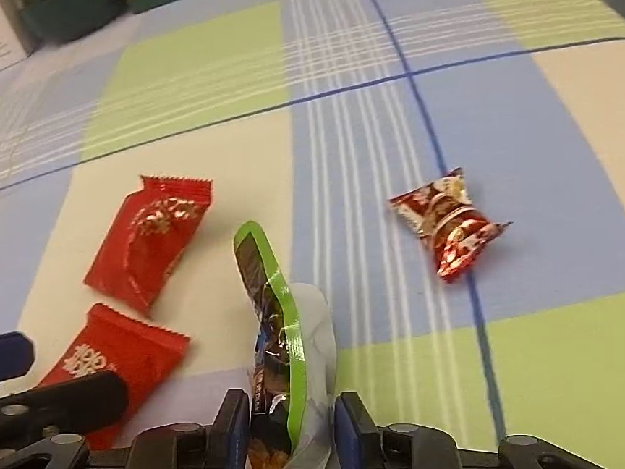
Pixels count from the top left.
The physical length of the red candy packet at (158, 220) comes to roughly 6.2 centimeters.
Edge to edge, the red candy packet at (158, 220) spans 3.5 centimeters.
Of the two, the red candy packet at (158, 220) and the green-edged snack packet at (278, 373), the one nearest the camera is the green-edged snack packet.
